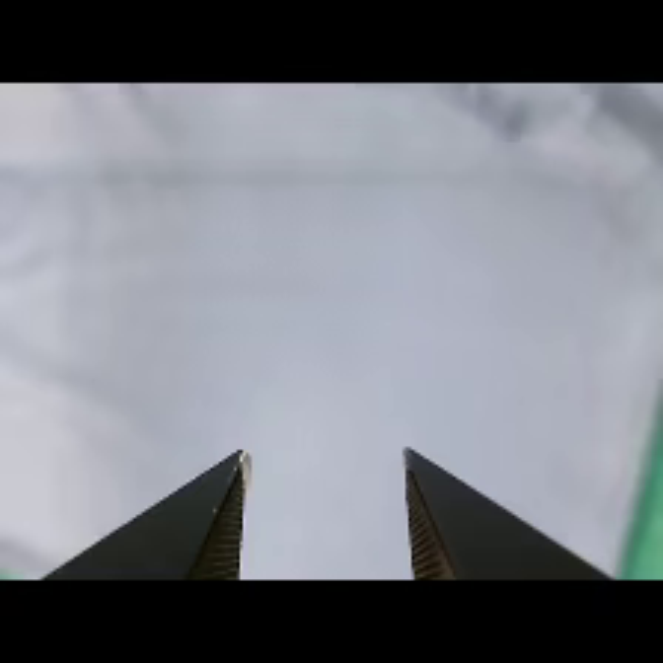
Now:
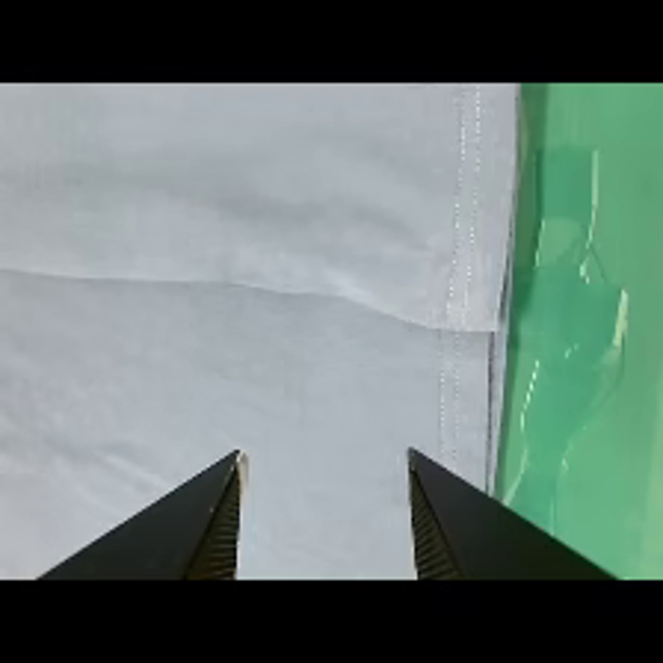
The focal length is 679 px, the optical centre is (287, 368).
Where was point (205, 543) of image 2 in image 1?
on the gripper
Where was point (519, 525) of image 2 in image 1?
on the gripper
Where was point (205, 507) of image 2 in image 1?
on the gripper
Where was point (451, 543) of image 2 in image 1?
on the gripper
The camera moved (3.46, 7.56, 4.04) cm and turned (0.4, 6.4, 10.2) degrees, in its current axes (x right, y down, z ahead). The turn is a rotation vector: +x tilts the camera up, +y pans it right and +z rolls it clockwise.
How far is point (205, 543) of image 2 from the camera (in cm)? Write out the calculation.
In image 1: it moves with the camera, so can't triangulate
Depth by eye ≈ 13.0 cm
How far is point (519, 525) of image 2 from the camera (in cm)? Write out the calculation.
In image 1: it moves with the camera, so can't triangulate
Depth by eye ≈ 12.6 cm
